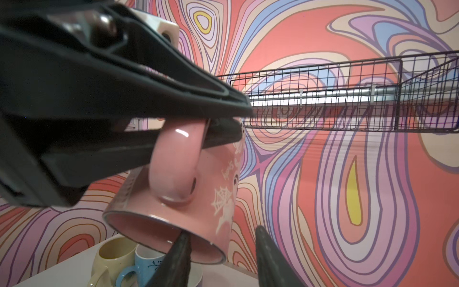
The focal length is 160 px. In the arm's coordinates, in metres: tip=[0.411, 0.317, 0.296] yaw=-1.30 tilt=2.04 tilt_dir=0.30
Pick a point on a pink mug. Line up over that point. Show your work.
Pink mug: at (213, 189)
Where the gripper would land: (218, 234)
Offset right in the picture ≈ -0.004 m
Offset up in the picture ≈ 0.004 m
Picture right, in the arm's axes = (cos(yaw), sin(yaw)) = (cos(-1.30), sin(-1.30)) = (0.267, -0.964)
Picture up, in the arm's axes = (-sin(yaw), cos(yaw)) = (0.964, 0.267)
Move = offset right × picture right + offset up × picture up = -0.004 × (0.267, -0.964) + 0.004 × (0.964, 0.267) = (0.003, 0.005) m
New position = tip + move = (0.411, 0.317) + (0.003, 0.005) = (0.414, 0.322) m
Length of the move = √(0.003² + 0.005²) = 0.006 m
Lined up to begin with (within 0.02 m)? 0.006 < 0.02, so yes
